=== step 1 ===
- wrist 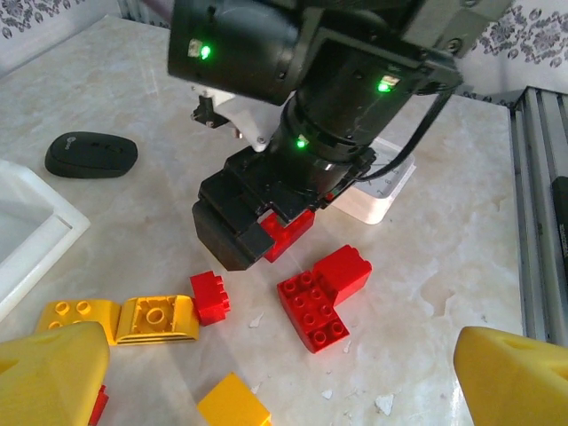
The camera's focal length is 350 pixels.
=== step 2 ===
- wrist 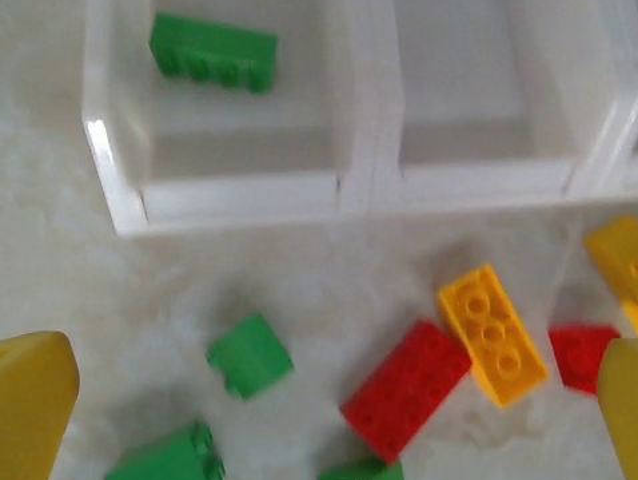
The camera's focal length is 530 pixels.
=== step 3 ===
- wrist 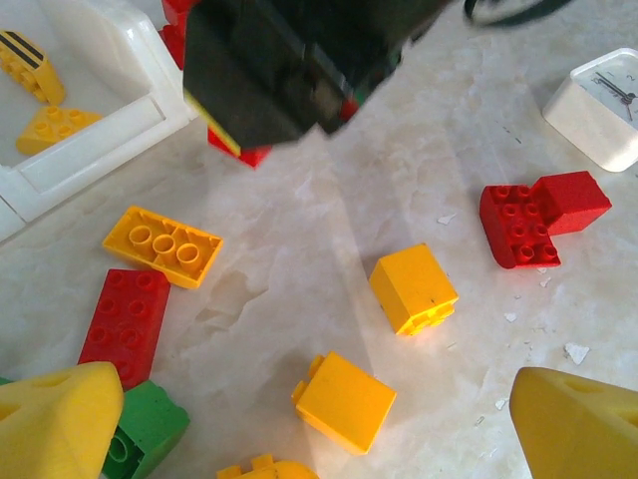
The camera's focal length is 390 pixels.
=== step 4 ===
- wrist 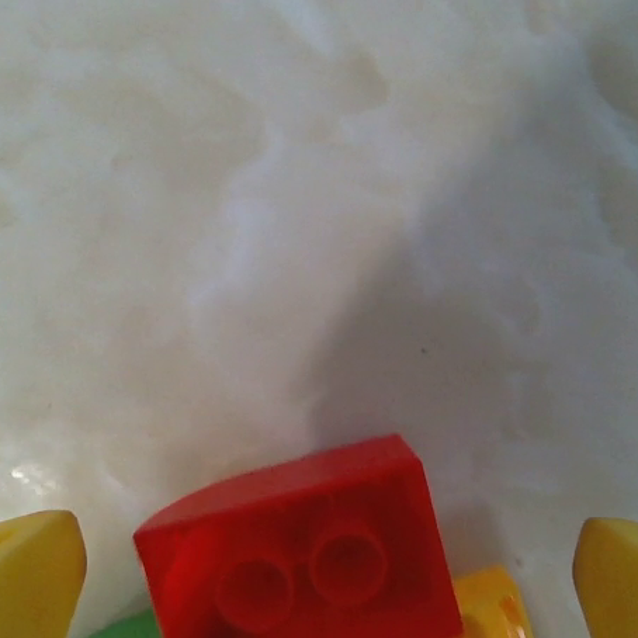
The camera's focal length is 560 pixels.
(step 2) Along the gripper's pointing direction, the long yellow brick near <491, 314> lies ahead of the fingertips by 147 mm.
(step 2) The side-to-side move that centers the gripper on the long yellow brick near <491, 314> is 82 mm to the right.
